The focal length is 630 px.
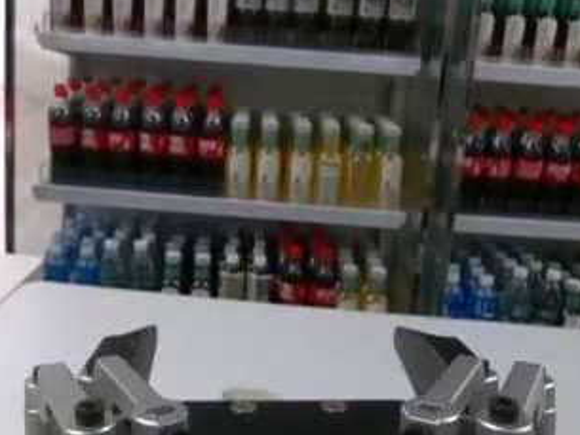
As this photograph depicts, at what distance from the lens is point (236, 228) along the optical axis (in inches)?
67.10

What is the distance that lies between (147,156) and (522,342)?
97.0 cm

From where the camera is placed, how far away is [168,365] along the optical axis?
566 millimetres

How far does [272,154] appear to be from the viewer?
146.1 centimetres

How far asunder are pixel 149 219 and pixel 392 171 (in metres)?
0.656

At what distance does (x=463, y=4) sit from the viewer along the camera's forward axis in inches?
52.05

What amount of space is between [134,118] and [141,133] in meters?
0.039

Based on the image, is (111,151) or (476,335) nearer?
(476,335)

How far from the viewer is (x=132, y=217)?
5.476ft

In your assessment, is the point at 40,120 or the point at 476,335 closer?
the point at 476,335

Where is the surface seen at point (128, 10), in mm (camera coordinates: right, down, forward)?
(-366, -467, 1364)

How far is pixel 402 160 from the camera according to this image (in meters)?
1.500

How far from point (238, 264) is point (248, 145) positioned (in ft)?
0.947

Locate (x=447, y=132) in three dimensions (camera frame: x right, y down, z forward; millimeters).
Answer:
(337, -186, 1367)

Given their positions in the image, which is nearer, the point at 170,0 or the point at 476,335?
the point at 476,335

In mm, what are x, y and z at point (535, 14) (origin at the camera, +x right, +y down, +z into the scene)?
(568, -474, 1473)

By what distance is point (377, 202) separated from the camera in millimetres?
1511

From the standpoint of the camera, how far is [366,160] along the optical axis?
1496mm

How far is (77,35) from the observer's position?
4.421 feet

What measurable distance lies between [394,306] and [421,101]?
49.5 centimetres

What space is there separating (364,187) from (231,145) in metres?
0.332
